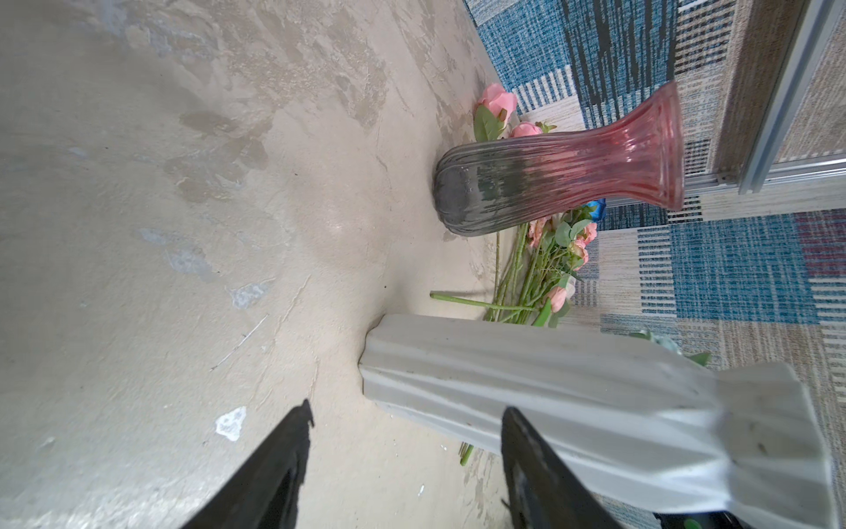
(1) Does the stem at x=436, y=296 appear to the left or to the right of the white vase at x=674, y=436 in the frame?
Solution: Left
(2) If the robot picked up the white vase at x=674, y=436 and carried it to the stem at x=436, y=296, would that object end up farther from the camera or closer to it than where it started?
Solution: Farther
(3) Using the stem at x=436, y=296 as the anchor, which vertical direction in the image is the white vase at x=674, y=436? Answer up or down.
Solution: Down
